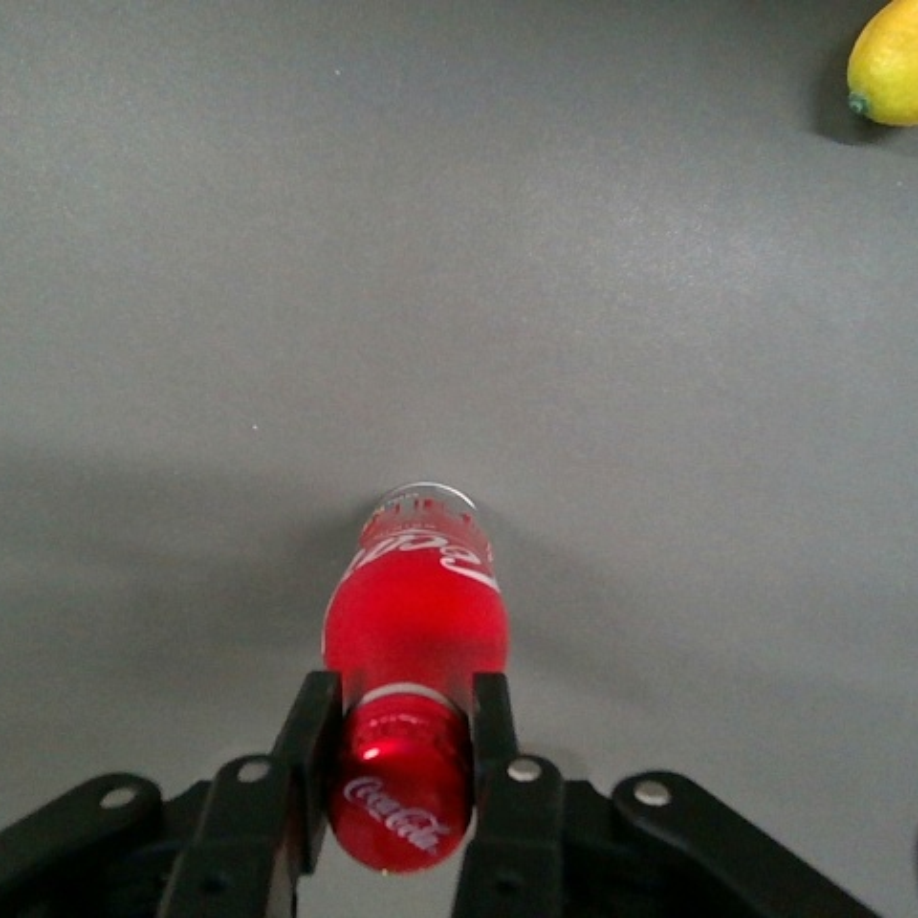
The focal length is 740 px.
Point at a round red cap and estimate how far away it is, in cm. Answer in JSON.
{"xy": [402, 788], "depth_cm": 12.5}
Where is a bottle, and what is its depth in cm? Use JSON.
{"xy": [415, 622], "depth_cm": 16.9}
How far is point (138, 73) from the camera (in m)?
0.28
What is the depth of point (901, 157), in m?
0.29
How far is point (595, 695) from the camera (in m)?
0.32
